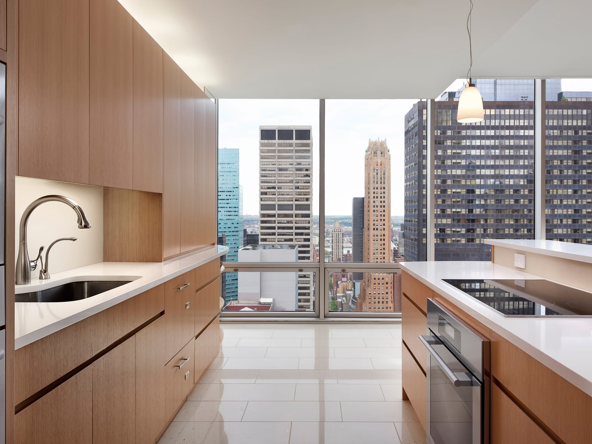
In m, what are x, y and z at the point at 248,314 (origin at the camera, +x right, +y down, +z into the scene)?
(-0.57, 1.11, 4.14)

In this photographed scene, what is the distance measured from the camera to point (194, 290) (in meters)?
2.34

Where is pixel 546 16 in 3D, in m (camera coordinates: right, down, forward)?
(1.86, -1.53, 2.60)

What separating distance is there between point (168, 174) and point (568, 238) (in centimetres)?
424

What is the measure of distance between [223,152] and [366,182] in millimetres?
1754

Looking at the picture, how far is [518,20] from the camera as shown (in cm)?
254

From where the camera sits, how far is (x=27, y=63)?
1191 mm

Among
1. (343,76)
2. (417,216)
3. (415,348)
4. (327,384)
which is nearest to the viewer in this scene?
(415,348)

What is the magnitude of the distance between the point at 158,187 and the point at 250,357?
1708 millimetres

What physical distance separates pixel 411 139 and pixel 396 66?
1150mm

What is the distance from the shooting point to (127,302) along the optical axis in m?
1.46

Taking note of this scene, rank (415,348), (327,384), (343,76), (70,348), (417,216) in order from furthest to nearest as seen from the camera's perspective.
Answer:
(417,216) → (343,76) → (327,384) → (415,348) → (70,348)

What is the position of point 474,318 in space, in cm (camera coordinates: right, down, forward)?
(66, 36, 130)

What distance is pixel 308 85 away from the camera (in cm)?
360

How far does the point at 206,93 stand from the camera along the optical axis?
380 cm

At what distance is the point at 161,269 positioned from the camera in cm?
200

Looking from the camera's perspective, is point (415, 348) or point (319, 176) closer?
point (415, 348)

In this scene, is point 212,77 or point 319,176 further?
point 319,176

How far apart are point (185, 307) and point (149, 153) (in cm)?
99

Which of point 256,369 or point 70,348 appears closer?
point 70,348

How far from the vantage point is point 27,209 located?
158 centimetres

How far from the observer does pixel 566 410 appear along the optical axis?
32.5 inches

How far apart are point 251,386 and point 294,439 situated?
67 cm
